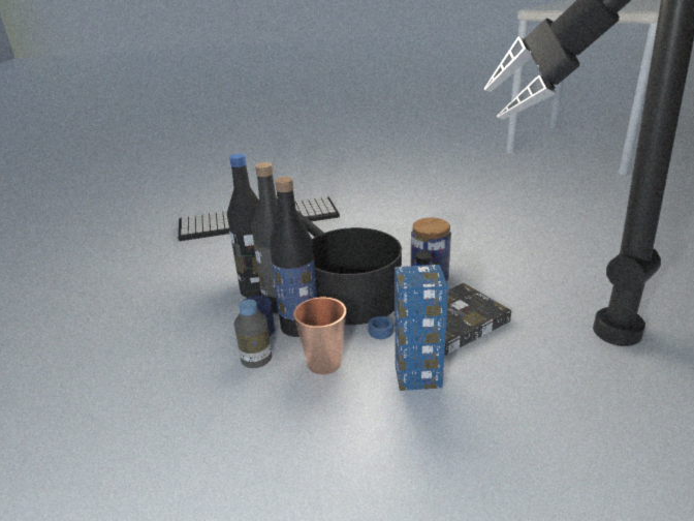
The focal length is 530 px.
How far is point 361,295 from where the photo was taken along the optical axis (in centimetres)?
99.6

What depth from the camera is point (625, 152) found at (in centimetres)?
162.5

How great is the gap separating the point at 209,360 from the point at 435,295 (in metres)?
0.44

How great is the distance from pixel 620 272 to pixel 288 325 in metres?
0.58

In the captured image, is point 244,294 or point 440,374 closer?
point 440,374

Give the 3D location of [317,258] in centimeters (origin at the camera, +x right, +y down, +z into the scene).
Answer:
(-6.4, -0.3, 113.7)

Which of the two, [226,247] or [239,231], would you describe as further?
[226,247]

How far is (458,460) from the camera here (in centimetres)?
74.1

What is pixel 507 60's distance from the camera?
96.3 centimetres

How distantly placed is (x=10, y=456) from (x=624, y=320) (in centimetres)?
101.0

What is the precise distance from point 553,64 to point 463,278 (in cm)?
47.0

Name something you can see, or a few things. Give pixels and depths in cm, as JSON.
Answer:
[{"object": "bottle", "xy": [290, 258], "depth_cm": 92.2}, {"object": "box", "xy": [419, 326], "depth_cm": 80.4}, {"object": "pot", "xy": [355, 258], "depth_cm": 117.8}]

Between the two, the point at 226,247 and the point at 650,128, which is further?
the point at 226,247

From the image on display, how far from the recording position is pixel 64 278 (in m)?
1.24

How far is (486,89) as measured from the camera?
0.99 meters

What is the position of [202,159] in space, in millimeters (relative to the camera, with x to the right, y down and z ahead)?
(-540, -376, 1983)

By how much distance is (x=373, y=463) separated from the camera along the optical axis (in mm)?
743

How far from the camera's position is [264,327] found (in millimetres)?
911
